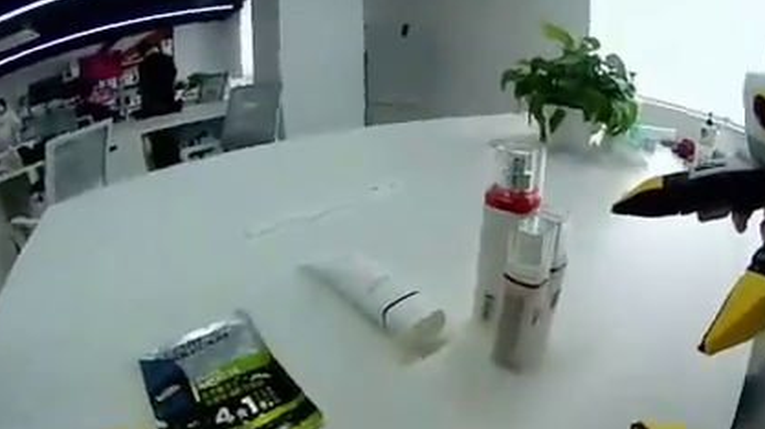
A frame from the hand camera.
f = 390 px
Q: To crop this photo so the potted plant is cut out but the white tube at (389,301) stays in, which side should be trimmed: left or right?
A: right
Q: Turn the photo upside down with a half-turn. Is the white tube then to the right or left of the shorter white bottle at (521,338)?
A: right
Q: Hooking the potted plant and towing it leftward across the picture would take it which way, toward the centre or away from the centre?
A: toward the centre
